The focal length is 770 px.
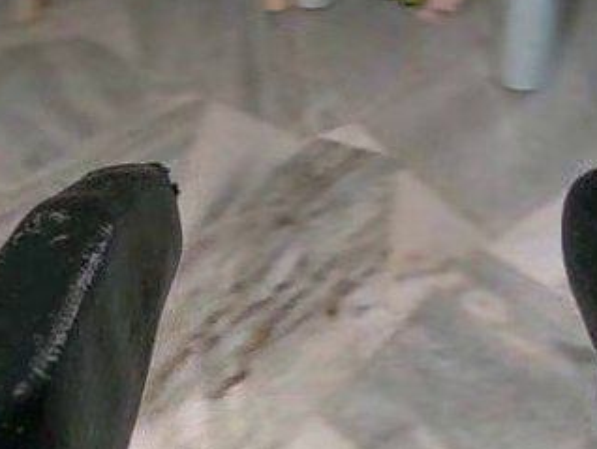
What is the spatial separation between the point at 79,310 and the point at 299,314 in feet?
3.04

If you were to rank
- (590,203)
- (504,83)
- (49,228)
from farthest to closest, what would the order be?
(504,83) → (590,203) → (49,228)

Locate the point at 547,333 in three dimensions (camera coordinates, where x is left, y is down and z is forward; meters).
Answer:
(-0.300, 0.130, 0.928)

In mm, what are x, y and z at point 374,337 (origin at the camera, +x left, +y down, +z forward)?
(-94, 137, 955)

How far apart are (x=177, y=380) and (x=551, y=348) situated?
44.9 centimetres

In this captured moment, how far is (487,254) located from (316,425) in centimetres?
31.4

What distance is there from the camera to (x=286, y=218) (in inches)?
42.74

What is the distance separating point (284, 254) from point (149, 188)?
96.6 cm

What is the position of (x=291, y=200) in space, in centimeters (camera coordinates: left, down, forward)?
(0.9, -3.6, 110.7)

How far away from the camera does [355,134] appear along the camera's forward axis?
3.851 feet

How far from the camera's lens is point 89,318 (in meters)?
0.07

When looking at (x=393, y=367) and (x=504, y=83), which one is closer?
(x=393, y=367)

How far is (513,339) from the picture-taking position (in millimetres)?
929

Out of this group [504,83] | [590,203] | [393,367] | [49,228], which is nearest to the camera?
[49,228]

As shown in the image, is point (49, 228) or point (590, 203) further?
point (590, 203)

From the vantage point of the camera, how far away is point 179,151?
119.8cm

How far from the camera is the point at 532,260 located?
991mm

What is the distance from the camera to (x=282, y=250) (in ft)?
3.46

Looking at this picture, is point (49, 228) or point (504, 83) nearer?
point (49, 228)

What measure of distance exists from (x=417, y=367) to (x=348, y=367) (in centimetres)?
8.3

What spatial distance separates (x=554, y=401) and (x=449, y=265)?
0.21 metres

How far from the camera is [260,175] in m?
1.14

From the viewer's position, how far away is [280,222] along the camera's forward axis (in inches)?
42.70
